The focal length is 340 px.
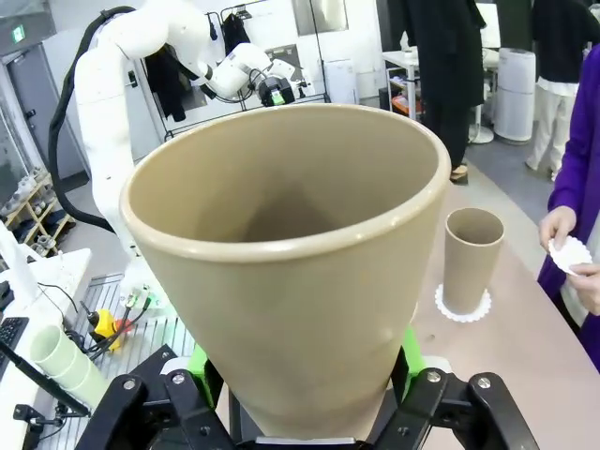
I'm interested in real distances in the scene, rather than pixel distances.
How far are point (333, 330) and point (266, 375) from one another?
26mm

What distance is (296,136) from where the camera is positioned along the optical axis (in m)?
0.117

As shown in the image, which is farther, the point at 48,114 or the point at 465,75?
the point at 48,114

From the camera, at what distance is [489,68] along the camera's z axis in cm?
259.3

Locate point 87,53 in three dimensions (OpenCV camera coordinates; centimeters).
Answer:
(-41.0, -34.7, 49.0)

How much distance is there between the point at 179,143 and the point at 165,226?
26 millimetres

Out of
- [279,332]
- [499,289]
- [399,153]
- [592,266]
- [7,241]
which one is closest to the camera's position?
[279,332]

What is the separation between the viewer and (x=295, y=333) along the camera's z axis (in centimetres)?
6.6

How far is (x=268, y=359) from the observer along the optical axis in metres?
0.074

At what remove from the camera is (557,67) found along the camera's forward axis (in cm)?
157.0

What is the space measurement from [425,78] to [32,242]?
3.275 m

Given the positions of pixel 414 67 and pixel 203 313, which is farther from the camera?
pixel 414 67

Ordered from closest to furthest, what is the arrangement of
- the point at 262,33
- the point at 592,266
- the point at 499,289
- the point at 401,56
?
the point at 592,266 → the point at 499,289 → the point at 401,56 → the point at 262,33

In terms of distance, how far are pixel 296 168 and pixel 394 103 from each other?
131.45 inches

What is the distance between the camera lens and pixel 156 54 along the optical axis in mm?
2996

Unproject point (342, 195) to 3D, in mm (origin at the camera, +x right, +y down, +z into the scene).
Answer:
(15, -14, 122)

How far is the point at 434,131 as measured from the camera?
6.956ft

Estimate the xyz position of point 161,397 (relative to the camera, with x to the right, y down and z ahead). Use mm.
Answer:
(-43, 50, 90)

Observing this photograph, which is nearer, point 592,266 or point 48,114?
point 592,266

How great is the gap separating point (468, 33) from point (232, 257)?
2144 millimetres

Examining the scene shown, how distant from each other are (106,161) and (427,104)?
2040 millimetres

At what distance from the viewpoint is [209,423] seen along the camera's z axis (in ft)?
0.256

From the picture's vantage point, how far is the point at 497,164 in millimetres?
2351
